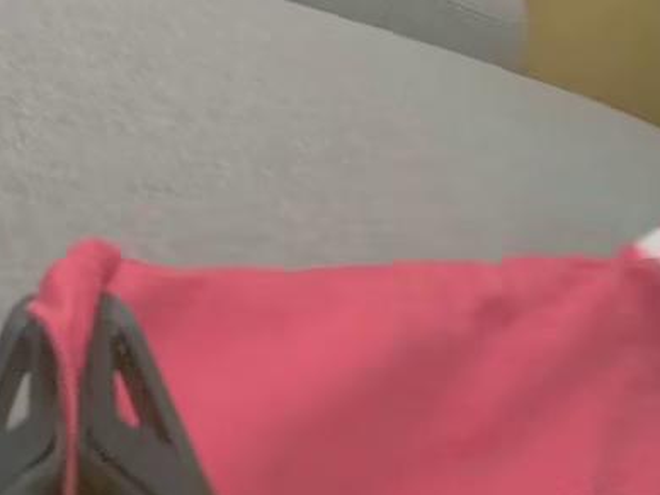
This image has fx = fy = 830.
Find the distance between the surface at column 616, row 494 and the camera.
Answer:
About 28.3 centimeters.
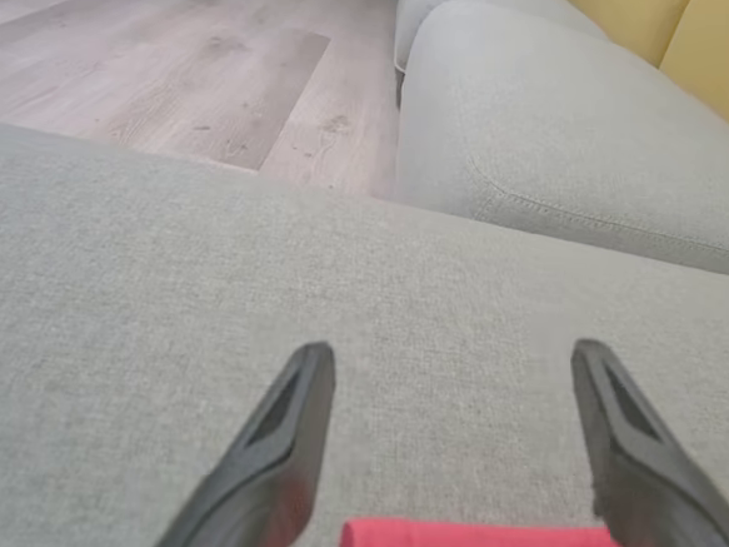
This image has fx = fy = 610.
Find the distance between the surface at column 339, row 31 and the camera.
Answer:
About 245.2 centimeters.
